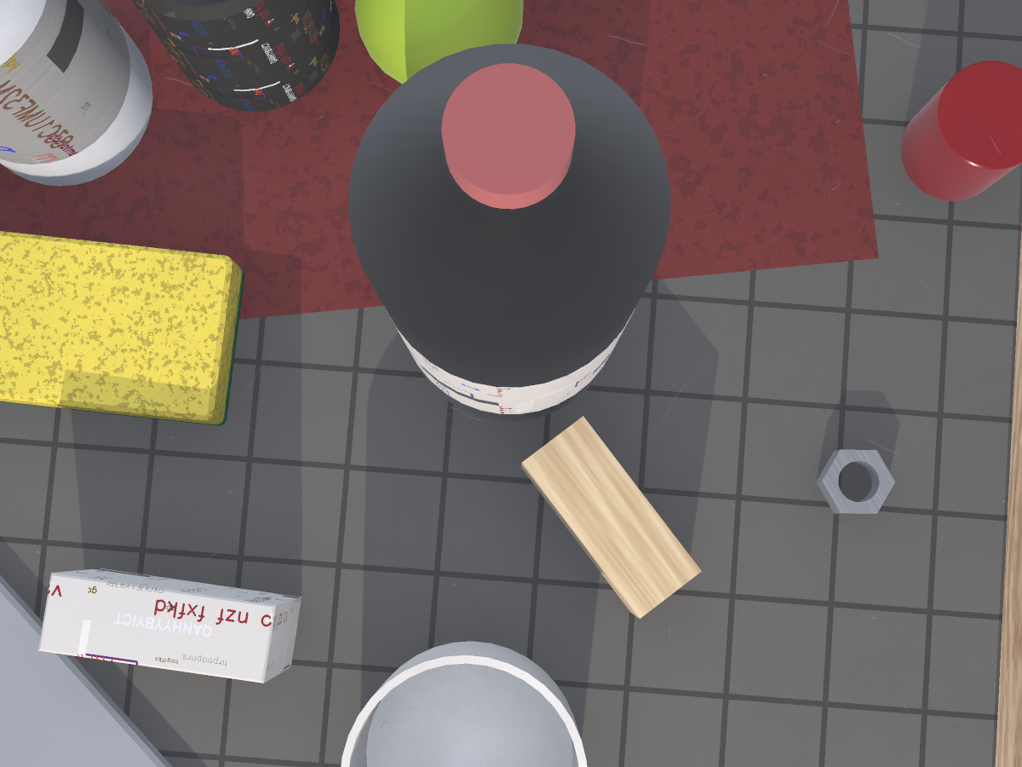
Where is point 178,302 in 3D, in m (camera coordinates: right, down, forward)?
(-0.132, -0.032, 0.636)

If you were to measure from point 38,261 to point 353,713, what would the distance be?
22.2 cm

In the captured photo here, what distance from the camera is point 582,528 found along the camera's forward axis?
613 mm

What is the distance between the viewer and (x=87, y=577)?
590 mm

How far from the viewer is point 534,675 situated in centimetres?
59.1

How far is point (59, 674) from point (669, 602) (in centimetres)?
24.8

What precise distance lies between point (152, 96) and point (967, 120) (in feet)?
1.092

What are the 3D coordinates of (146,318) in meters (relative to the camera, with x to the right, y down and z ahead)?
(-0.144, -0.026, 0.636)

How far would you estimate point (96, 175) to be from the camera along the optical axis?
67.1 cm

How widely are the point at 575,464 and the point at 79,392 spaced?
198 millimetres

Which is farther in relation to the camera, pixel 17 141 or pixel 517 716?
pixel 517 716

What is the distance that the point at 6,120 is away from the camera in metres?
0.571

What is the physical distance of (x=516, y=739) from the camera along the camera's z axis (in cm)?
64.8

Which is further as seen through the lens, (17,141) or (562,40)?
(562,40)

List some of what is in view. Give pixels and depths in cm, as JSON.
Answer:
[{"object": "bottle", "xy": [509, 223], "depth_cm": 38.3}, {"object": "nut", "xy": [876, 475], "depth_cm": 65.1}]

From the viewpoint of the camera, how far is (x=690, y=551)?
659 mm

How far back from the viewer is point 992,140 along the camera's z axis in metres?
0.614

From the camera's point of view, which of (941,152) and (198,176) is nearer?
(941,152)
